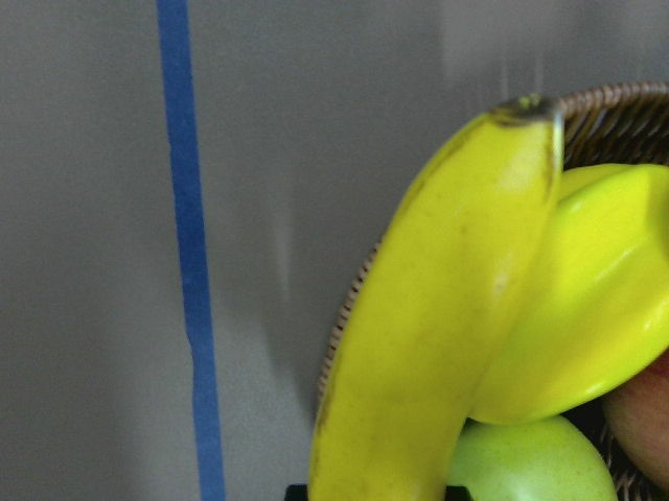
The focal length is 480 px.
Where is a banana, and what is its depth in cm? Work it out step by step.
Location: (437, 303)
Edge pixels: (368, 275), (508, 332)
Apparent size = sqrt((508 - 368)^2 + (332 - 275)^2) = 151 px
Real size: about 3.5 cm
Depth = focal length * real size / apparent size = 480 * 3.5 / 151 = 11.1 cm
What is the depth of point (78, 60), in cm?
16.3
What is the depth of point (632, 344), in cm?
13.6
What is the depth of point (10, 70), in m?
0.160
